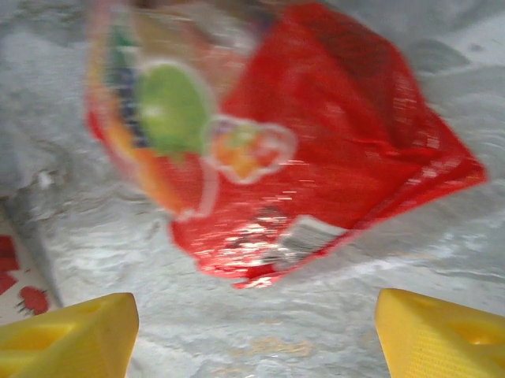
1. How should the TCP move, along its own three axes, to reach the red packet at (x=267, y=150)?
Right 0.1 inches, up 1.6 inches, forward 1.1 inches.
